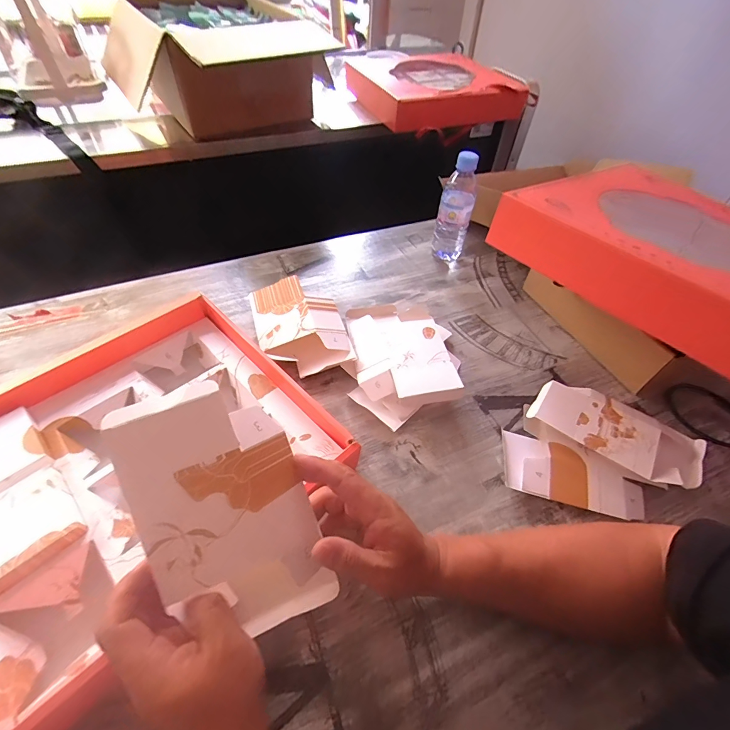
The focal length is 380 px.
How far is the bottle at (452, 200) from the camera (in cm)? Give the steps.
Endpoints: (470, 151), (443, 261)
Real size ≈ 20.5 cm
Apparent size = sqrt((470 - 443)^2 + (261 - 151)^2) = 113 px
Distance = focal length * real size / apparent size = 380 * 20.5 / 113 = 68.9 cm
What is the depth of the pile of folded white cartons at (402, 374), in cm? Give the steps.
Endpoints: (393, 304), (393, 431)
Real size ≈ 18.4 cm
Apparent size = 431 - 304 = 127 px
Distance = focal length * real size / apparent size = 380 * 18.4 / 127 = 55.1 cm
